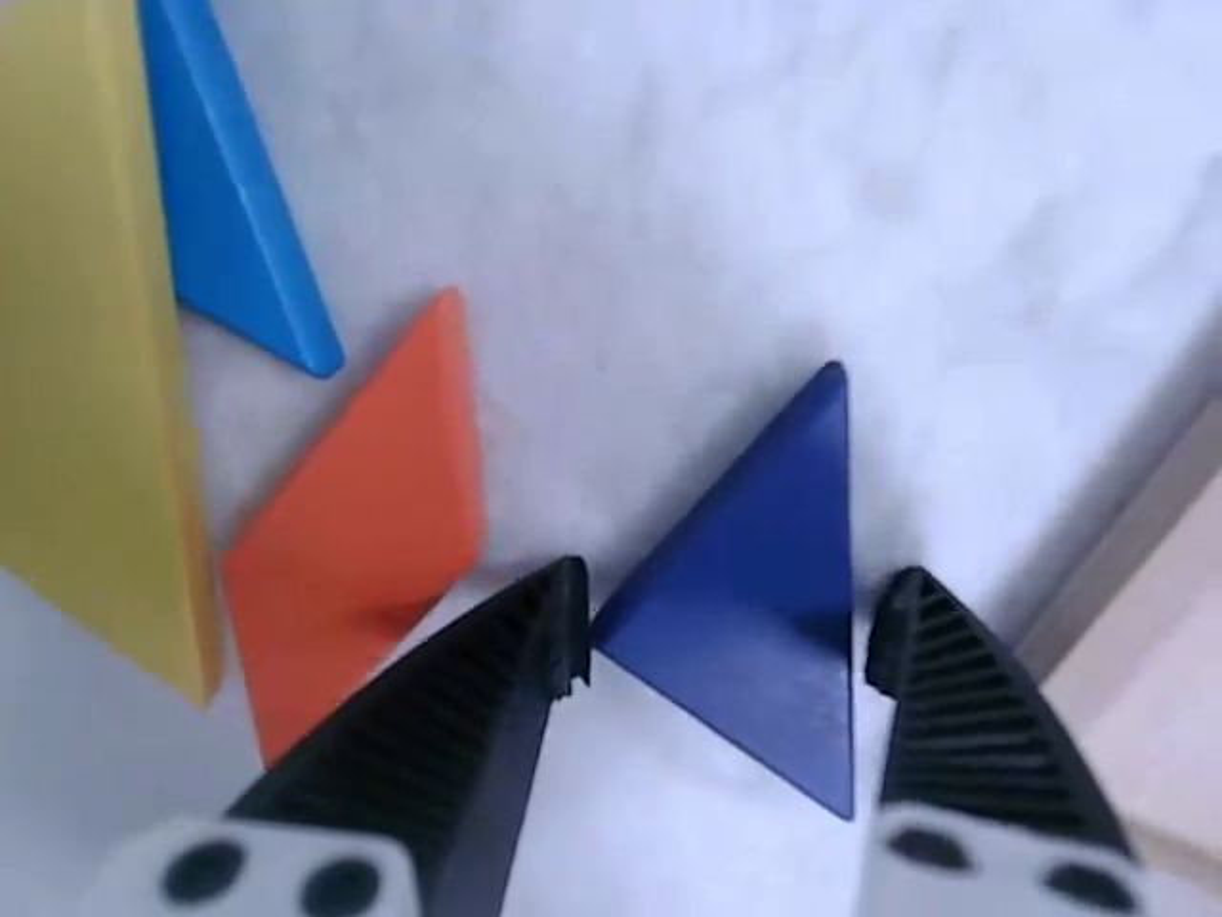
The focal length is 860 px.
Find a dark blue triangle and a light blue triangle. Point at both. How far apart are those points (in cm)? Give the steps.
Dark blue triangle: at (753, 574), depth ~ 10.8 cm
Light blue triangle: at (222, 191), depth ~ 9.3 cm
Offset in the image plane ~ 7.3 cm
Depth offset = 10.8 - 9.3 = 1.5 cm
Straight-line distance = sqrt(offset in the image plane**2 + depth offset**2) = sqrt(7.3**2 + 1.5**2) = 7.5 cm
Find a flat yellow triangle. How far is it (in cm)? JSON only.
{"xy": [86, 342], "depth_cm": 9.3}
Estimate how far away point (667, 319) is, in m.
0.104
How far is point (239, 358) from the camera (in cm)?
10.9
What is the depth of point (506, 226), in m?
0.101
